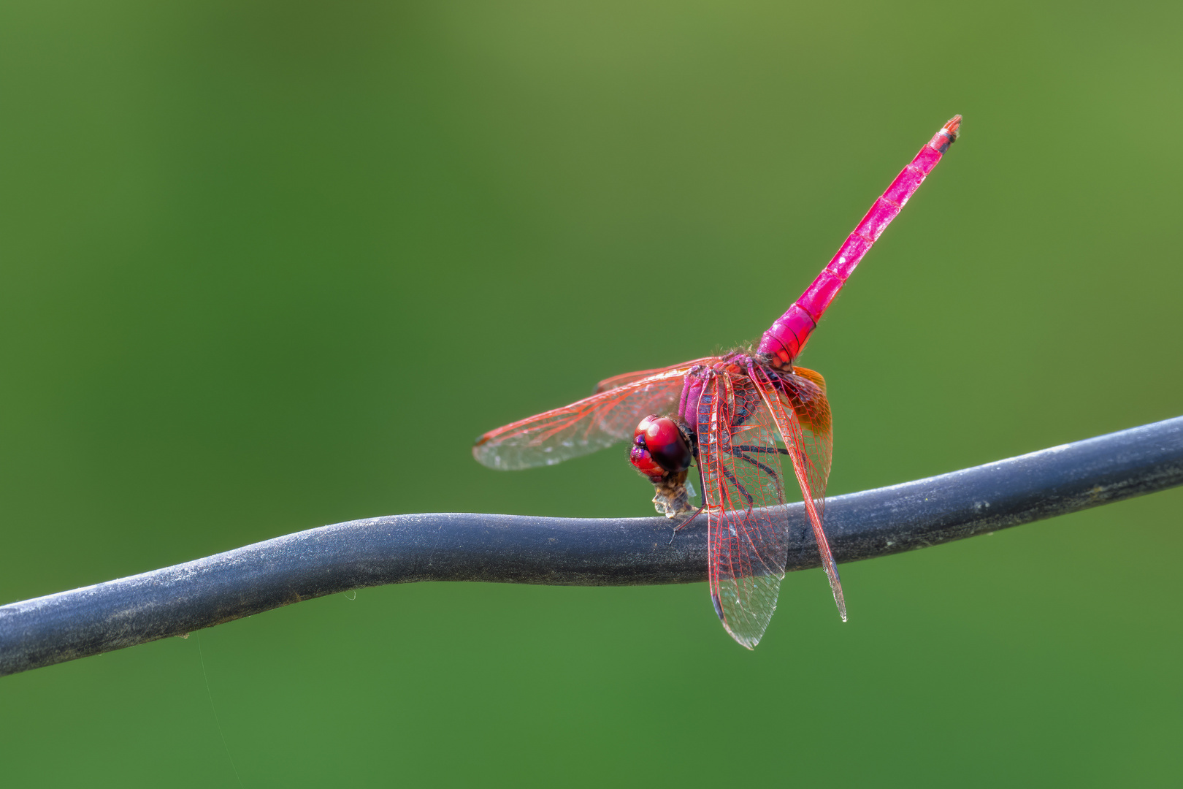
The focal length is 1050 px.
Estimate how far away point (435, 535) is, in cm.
4.8
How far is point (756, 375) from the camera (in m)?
0.072
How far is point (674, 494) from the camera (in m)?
0.068
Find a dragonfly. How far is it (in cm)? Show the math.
Location: (728, 432)
Opposite edges: (661, 512), (959, 120)
Size in pixels = sqrt((959 - 661)^2 + (512 - 120)^2) = 492 px
Actual size: about 3.3 cm
Distance = focal length * actual size / size in pixels = 1050 * 3.3 / 492 = 7.0 cm
